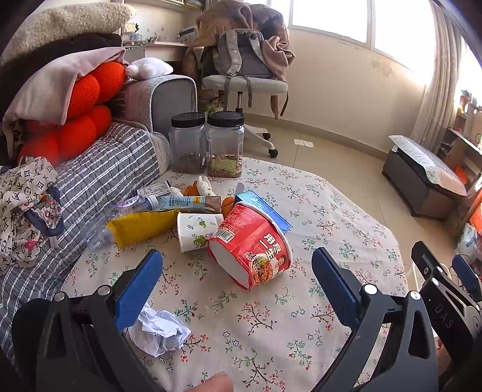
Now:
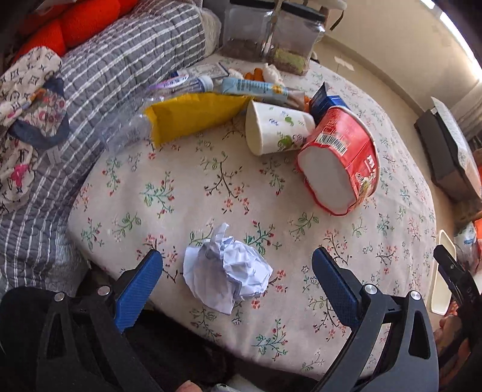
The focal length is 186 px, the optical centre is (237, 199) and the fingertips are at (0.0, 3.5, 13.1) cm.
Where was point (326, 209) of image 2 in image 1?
[242, 286]
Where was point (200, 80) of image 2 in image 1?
[148, 199]
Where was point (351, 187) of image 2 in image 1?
[241, 265]
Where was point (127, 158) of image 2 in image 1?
[102, 254]
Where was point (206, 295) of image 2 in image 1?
[144, 346]
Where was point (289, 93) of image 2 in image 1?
[206, 201]
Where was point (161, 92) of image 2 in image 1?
[121, 210]
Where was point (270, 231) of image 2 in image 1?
[194, 306]
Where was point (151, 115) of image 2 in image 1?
[112, 227]
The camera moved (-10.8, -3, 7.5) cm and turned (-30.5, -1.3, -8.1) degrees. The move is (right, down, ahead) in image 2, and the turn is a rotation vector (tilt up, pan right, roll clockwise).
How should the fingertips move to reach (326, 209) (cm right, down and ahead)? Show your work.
In image 1: (242, 286)
Lens distortion: too large to triangulate
Depth by eye ≈ 21.8 cm
Right of the camera ≈ 11.3 cm
Down from the camera ≈ 1.2 cm
From the fingertips = (right, down, depth) − fingertips = (11.3, 1.2, 21.8) − (0.0, 3.5, 13.1) = (11.3, -2.3, 8.7) cm
Would the fingertips close on that exact spot? no
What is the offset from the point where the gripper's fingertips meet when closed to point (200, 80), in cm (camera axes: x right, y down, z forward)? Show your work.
In image 1: (148, 199)
Lens distortion: too large to triangulate
Depth by eye ≈ 22.6 cm
Right of the camera ≈ -5.4 cm
Down from the camera ≈ -17.3 cm
From the fingertips = (right, down, depth) − fingertips = (-5.4, -17.3, 22.6) − (0.0, 3.5, 13.1) = (-5.4, -20.8, 9.5) cm
Would the fingertips close on that exact spot? no
